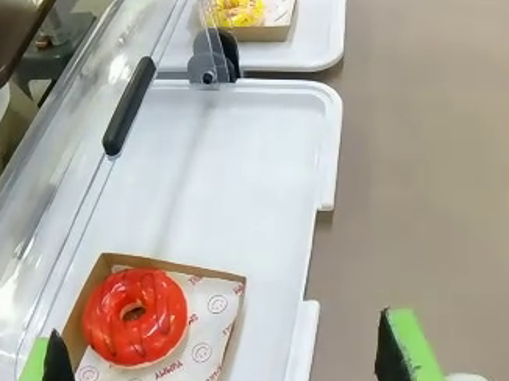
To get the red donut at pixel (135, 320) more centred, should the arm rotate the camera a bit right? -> no
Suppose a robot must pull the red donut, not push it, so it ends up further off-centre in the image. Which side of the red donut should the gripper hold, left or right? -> left
